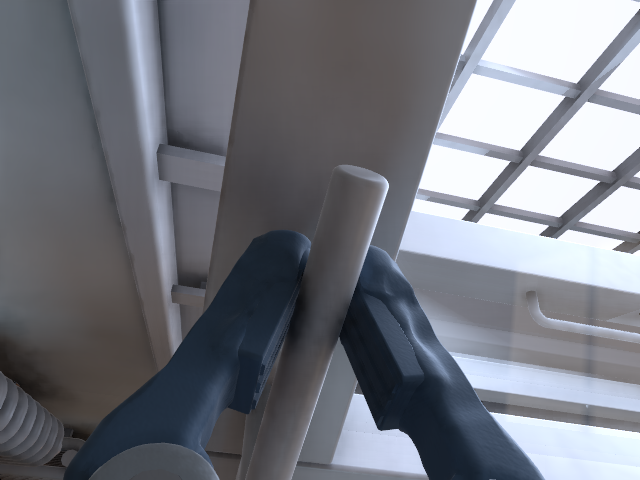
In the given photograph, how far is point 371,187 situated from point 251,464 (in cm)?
8.1

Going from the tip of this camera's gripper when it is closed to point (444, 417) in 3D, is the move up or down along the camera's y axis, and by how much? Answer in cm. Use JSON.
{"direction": "down", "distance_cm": 2.3}

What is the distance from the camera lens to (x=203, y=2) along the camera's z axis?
206 mm

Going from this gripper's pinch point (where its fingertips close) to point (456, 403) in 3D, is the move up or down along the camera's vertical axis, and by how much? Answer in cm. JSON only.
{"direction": "down", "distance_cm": 2.2}

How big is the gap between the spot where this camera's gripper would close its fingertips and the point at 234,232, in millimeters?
33

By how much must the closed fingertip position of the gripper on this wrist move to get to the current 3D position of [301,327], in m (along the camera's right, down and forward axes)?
(-0.004, 0.011, -0.017)

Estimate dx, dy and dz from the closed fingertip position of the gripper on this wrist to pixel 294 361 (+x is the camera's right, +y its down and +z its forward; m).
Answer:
(-0.005, 0.020, -0.015)

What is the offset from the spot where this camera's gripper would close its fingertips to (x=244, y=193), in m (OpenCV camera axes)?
(-0.021, -0.022, 0.014)

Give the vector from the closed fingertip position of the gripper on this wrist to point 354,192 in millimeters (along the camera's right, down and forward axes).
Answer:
(7, -18, -30)

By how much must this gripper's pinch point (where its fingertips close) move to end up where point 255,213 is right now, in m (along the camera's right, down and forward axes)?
(-0.019, -0.016, 0.016)

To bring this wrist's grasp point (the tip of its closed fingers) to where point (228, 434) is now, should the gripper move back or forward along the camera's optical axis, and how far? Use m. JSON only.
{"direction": "forward", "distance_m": 0.048}

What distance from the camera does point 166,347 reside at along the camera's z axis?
49.9 centimetres

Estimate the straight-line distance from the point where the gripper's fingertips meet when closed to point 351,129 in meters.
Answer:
0.041

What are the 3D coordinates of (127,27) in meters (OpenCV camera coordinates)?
(-0.075, -0.083, 0.184)

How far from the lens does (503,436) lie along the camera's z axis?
8.2 centimetres

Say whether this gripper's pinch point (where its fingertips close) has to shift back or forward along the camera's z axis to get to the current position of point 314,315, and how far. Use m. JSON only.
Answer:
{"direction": "back", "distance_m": 0.020}

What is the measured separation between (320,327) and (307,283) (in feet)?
0.034

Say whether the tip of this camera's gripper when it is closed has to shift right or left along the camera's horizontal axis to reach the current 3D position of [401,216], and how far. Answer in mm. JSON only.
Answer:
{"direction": "right", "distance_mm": 25}

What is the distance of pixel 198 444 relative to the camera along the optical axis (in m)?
0.071
